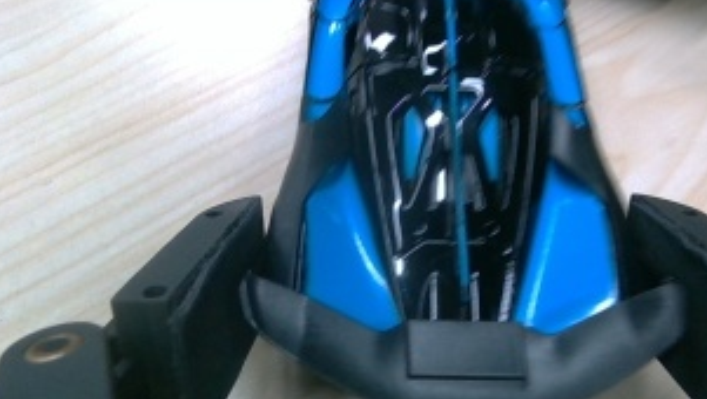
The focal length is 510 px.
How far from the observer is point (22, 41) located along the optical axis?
0.16m

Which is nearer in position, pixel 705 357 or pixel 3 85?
pixel 705 357

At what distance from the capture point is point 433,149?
0.08m

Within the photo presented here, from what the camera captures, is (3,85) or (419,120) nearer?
(419,120)

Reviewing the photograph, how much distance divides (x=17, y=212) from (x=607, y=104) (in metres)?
0.16

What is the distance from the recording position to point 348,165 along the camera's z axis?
8.5 centimetres

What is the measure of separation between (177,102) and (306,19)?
0.155 feet

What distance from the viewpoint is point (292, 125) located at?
13.9 cm

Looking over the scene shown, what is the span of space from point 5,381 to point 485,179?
0.07m

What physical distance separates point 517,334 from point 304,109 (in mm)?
65

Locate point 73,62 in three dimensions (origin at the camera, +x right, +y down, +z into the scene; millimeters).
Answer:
(-81, -40, 154)

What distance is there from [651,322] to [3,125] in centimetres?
15.9

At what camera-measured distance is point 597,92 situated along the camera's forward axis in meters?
0.14

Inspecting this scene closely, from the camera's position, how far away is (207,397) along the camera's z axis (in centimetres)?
7.0

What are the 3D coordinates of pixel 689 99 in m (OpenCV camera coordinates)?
(0.097, -0.029, 0.138)

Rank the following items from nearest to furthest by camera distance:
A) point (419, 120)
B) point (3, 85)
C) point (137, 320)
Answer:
point (137, 320) → point (419, 120) → point (3, 85)

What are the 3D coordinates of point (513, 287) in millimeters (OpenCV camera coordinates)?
(24, 13, 74)

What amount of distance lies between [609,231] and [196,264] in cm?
6.2

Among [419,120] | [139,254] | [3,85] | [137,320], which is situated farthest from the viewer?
[3,85]

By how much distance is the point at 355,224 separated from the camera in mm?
81

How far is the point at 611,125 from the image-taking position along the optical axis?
13.5 cm

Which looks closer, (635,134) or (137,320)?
(137,320)

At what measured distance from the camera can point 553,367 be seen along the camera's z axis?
64 mm
